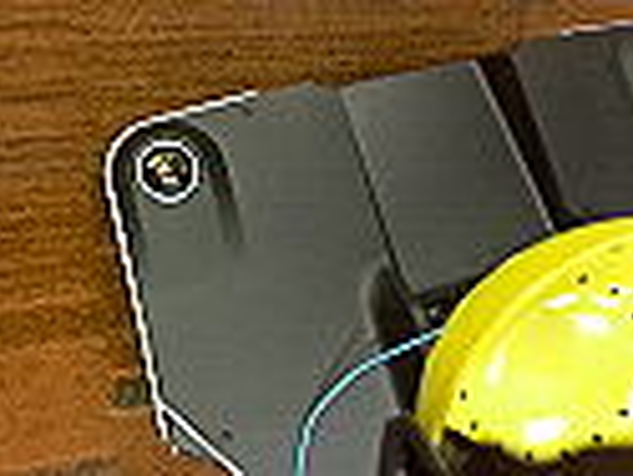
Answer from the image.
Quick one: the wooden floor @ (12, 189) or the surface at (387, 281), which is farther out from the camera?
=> The wooden floor @ (12, 189).
